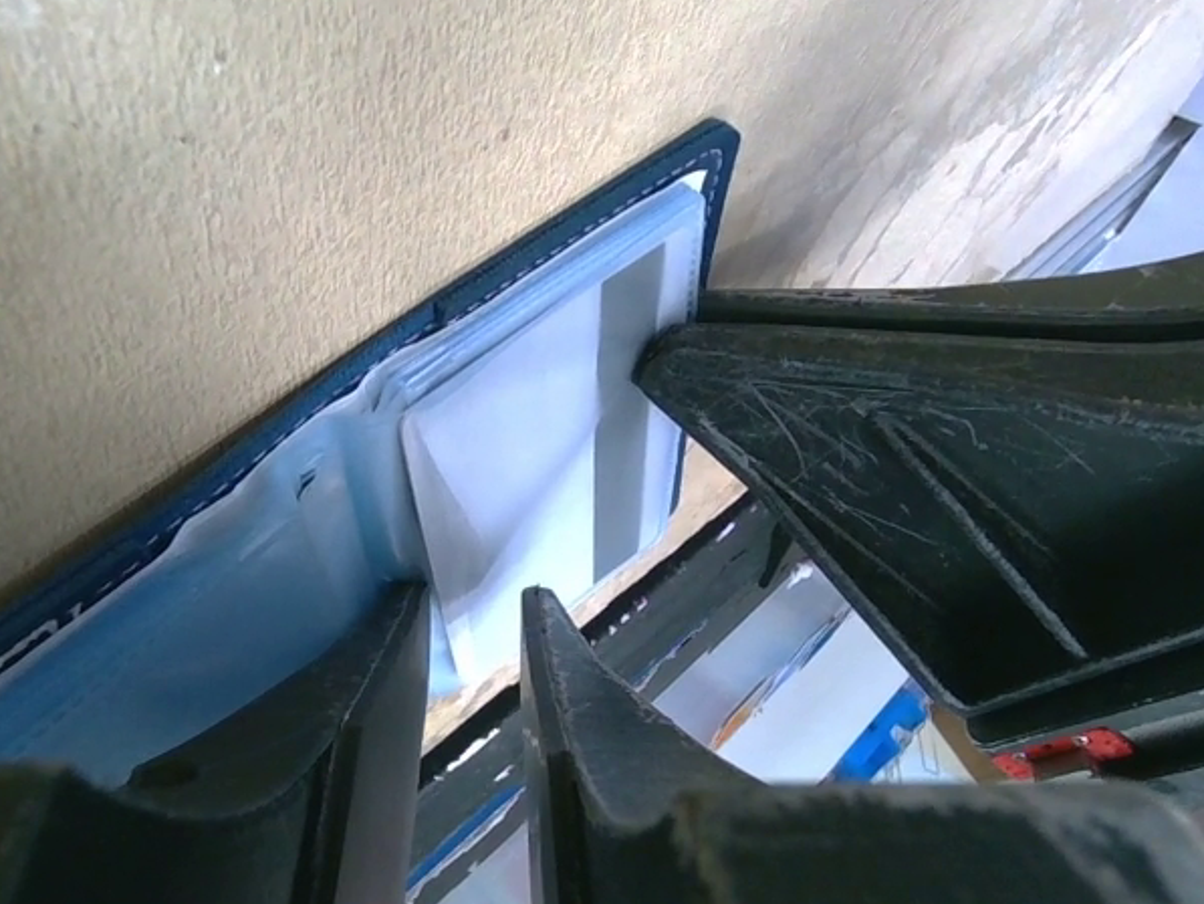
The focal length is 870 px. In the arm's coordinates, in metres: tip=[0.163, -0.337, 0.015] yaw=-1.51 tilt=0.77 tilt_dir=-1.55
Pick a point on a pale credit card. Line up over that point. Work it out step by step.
Pale credit card: pixel (509, 501)
Where the gripper would land: (456, 584)
Offset right in the picture ≈ 0.013 m
Offset up in the picture ≈ 0.012 m
Picture right, in the arm's axes = (cos(yaw), sin(yaw)) = (cos(-1.51), sin(-1.51)) = (0.061, -0.998)
Picture up, in the arm's axes = (-sin(yaw), cos(yaw)) = (0.998, 0.061)
Move = offset right × picture right + offset up × picture up = 0.013 × (0.061, -0.998) + 0.012 × (0.998, 0.061) = (0.013, -0.012) m
New position = tip + move = (0.163, -0.337) + (0.013, -0.012) = (0.176, -0.349) m
Distance to move = √(0.013² + (-0.012)²) = 0.018 m
Already lined up (within 0.02 m)? 0.018 < 0.02, so yes
